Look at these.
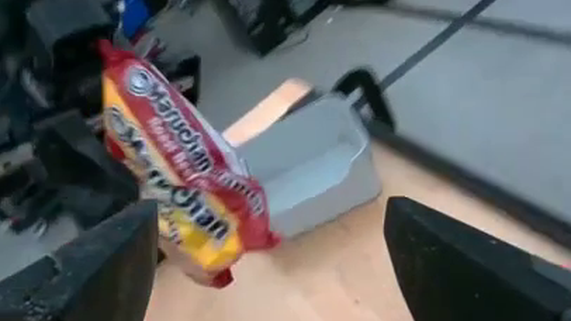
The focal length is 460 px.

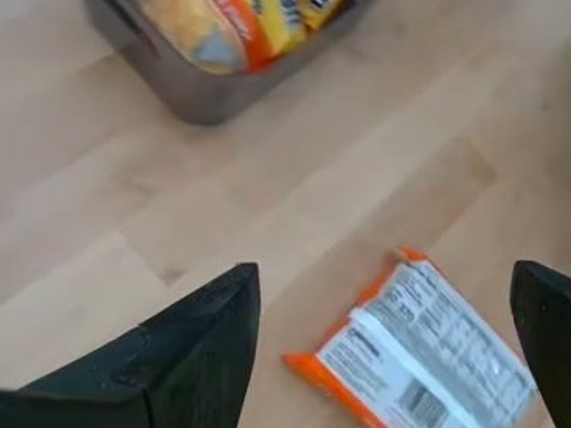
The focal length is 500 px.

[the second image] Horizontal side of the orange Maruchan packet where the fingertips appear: left
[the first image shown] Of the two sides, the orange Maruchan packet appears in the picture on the left.
